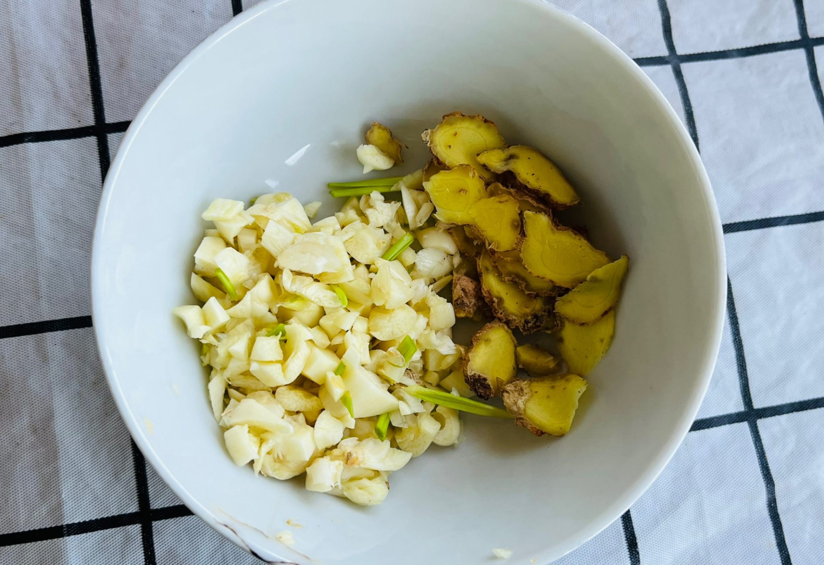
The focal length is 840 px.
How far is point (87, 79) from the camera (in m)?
0.22
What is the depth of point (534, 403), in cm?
19.1
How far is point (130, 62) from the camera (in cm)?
22.4
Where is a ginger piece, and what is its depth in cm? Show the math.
Position in the image: (531, 173)
Opposite edges: (487, 151), (579, 199)
Size in the image = sqrt((579 - 487)^2 + (199 - 151)^2) = 104 px
Physical size ≈ 2.5 cm
Depth = focal length * physical size / size in the image = 840 * 2.5 / 104 = 20.2 cm
